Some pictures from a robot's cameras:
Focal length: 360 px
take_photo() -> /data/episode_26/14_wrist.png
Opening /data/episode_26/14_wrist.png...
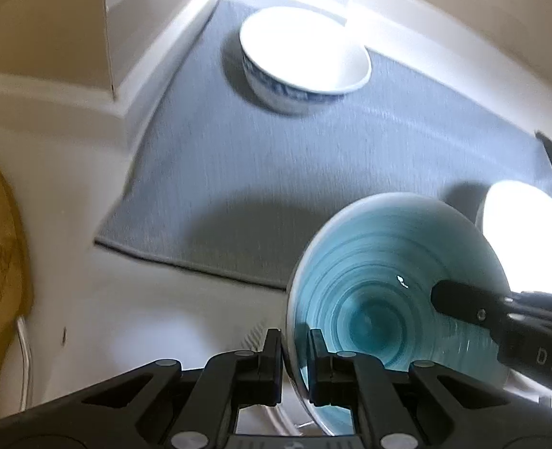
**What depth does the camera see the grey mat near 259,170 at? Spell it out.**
twenty-eight centimetres

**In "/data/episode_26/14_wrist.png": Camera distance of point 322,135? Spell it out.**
thirty-two centimetres

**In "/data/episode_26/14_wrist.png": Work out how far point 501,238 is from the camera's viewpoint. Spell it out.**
twenty-nine centimetres

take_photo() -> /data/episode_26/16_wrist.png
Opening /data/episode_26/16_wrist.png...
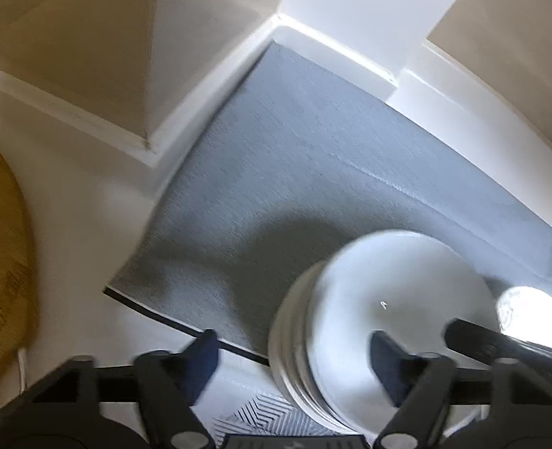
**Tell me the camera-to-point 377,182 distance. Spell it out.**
thirty-four centimetres

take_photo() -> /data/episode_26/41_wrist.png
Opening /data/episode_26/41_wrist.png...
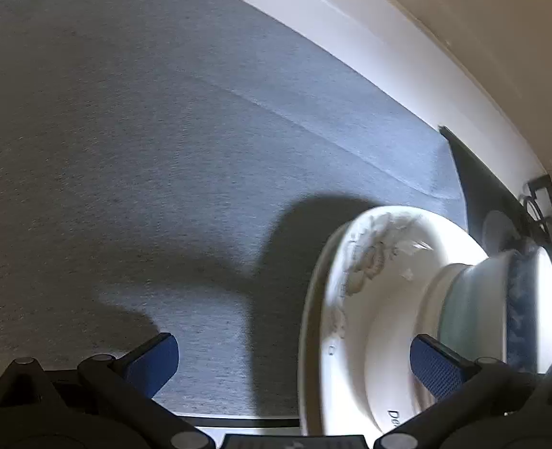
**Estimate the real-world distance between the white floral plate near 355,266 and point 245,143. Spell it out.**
eleven centimetres

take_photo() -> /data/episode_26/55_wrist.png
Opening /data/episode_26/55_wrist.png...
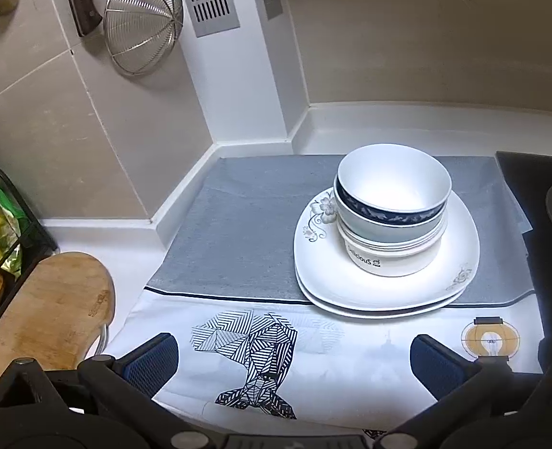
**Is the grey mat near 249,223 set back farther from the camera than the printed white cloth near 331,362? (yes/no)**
yes

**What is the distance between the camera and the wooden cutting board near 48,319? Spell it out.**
forty-six centimetres

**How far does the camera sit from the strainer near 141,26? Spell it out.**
thirty-nine centimetres

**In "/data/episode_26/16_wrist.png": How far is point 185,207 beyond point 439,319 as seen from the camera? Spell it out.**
nine centimetres

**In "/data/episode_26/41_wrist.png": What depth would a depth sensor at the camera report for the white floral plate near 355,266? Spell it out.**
twenty centimetres

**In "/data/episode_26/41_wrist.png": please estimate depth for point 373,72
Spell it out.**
thirty-six centimetres

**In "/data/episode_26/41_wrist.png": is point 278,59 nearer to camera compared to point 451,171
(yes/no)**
yes

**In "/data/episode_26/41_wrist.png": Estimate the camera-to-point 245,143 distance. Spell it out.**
twenty-three centimetres

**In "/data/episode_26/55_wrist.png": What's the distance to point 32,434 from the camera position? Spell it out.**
five centimetres

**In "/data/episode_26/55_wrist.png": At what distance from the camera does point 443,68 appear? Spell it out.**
fifty-seven centimetres

